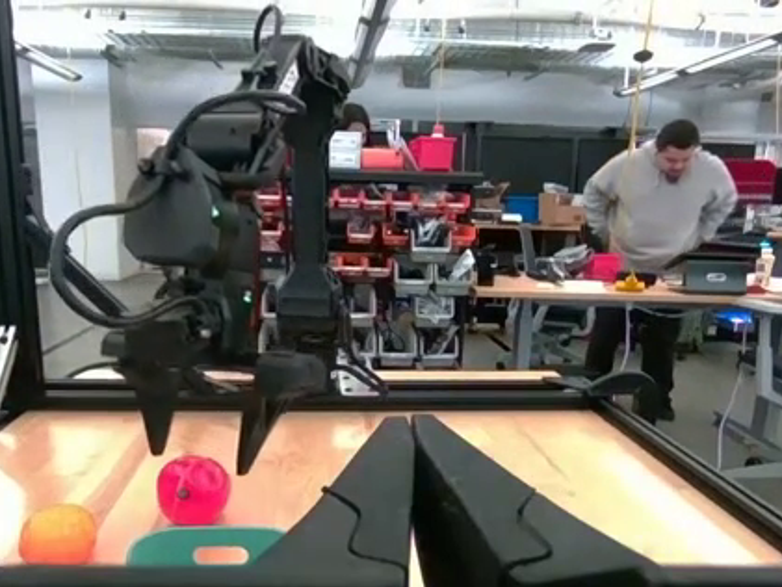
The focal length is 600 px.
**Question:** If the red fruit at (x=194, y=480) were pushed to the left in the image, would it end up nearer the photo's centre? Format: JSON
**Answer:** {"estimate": "no"}

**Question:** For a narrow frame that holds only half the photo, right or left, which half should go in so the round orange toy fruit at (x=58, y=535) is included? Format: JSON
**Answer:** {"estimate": "left"}

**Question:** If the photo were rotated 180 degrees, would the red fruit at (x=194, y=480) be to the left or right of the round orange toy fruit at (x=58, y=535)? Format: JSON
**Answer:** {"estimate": "left"}

